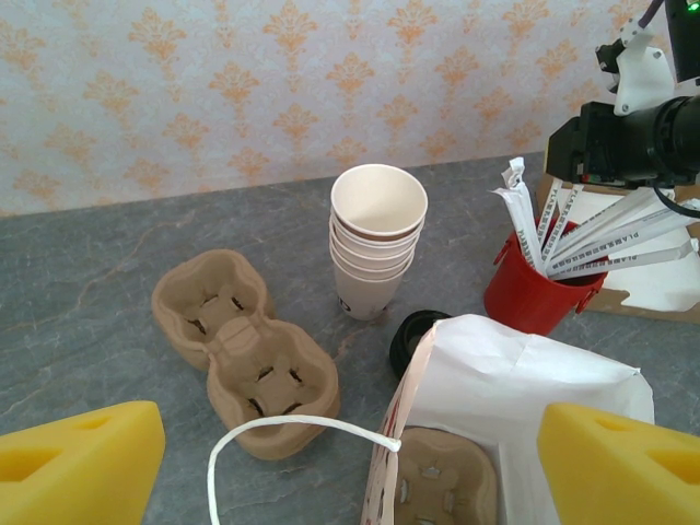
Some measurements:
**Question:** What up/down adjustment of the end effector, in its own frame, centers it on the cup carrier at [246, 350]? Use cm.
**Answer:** down: 17.6 centimetres

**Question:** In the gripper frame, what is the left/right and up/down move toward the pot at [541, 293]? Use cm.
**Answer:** right: 19.7 centimetres, then down: 14.9 centimetres

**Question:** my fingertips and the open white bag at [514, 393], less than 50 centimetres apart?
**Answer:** yep

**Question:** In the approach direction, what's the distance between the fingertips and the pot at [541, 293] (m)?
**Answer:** 0.318 metres

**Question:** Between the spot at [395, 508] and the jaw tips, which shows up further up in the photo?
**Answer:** the jaw tips

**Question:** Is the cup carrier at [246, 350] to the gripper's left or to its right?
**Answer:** left

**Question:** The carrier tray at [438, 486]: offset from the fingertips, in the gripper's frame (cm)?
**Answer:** right: 8.5 centimetres, then down: 29.7 centimetres, then forward: 20.7 centimetres

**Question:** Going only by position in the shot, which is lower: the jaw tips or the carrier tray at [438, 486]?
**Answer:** the carrier tray at [438, 486]

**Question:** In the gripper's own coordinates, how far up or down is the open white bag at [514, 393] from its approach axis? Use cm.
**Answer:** down: 11.7 centimetres

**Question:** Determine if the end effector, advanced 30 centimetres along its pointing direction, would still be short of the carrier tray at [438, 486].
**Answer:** nope

